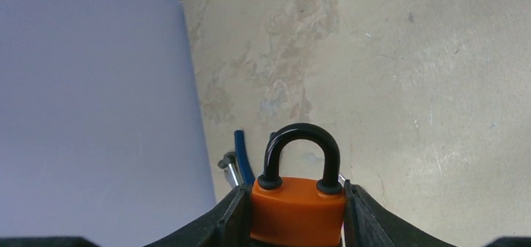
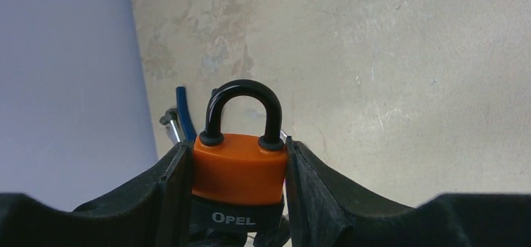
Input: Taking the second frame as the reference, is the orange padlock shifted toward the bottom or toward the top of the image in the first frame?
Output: toward the bottom
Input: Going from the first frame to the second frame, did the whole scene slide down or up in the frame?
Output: up
